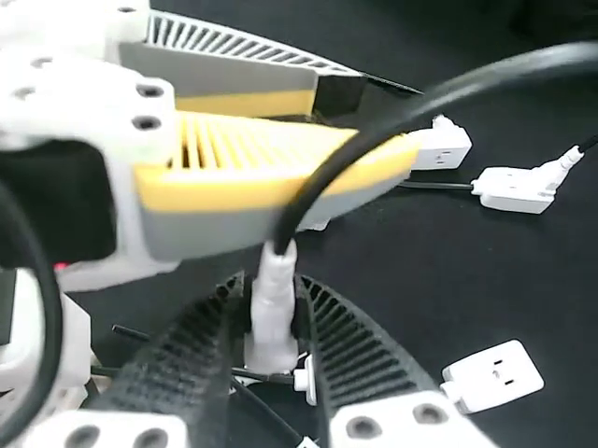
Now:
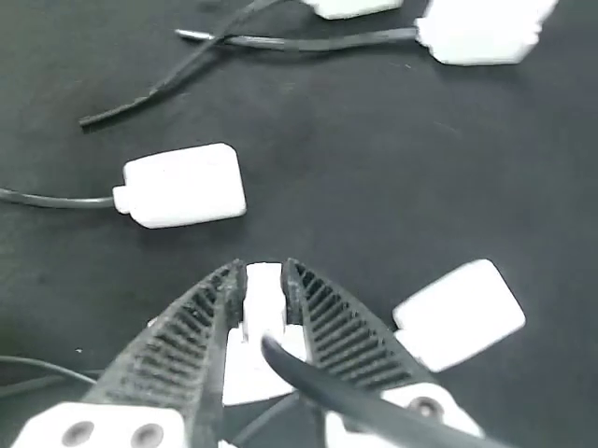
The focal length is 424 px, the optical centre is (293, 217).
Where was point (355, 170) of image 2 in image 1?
[420, 267]
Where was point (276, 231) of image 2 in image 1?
[361, 298]
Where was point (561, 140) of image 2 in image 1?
[571, 270]
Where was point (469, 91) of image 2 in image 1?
[503, 227]
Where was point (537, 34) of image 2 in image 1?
[552, 196]
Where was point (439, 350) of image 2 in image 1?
[479, 398]
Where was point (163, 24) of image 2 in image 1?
hidden
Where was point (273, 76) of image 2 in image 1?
hidden
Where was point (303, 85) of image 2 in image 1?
[387, 207]
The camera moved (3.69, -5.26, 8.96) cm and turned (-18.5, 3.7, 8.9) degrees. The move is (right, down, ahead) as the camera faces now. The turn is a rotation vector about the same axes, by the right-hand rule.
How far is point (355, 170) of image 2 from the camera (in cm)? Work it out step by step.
Same point in image 1: (420, 267)
Lens distortion: small
Corrected for the turn = (420, 267) rotated by (18.5, -3.7, -8.9) degrees = (388, 111)
Parallax in y = 111 − 170 = -59 px
Pixels from centre = 111 − 217 = -106 px
Depth = (focal length × move down − pixels from centre × move ahead) ÷ parallax = (424 × (-5.26) − (-106) × 8.96) ÷ (-59) = (-2230.24 − (-949.76)) ÷ (-59) = -1280.48 ÷ (-59) = 21.7 cm
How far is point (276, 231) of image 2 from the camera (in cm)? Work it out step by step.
Same point in image 1: (361, 298)
Lens distortion: small
Corrected for the turn = (361, 298) rotated by (18.5, -3.7, -8.9) degrees = (334, 151)
Parallax in y = 151 − 231 = -80 px
Pixels from centre = 151 − 217 = -66 px
Depth = (focal length × move down − pixels from centre × move ahead) ÷ parallax = (424 × (-5.26) − (-66) × 8.96) ÷ (-80) = (-2230.24 − (-591.36)) ÷ (-80) = -1638.88 ÷ (-80) = 20.5 cm
